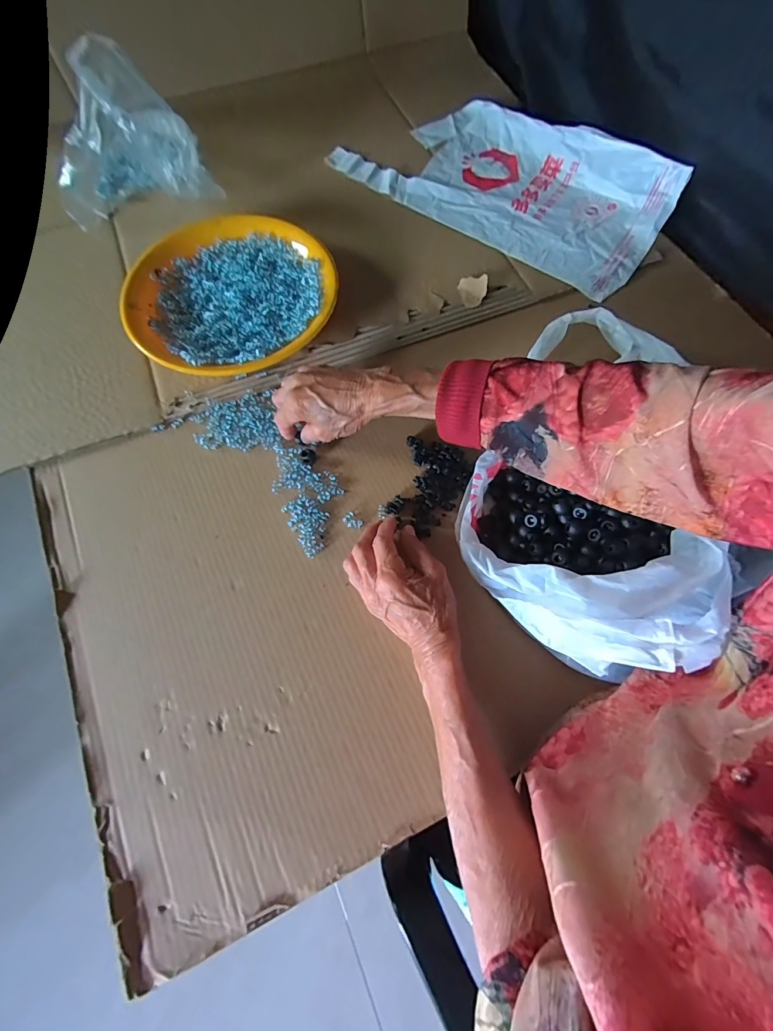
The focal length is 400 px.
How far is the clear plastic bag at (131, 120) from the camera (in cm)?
50.6
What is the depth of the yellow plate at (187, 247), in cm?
48.8
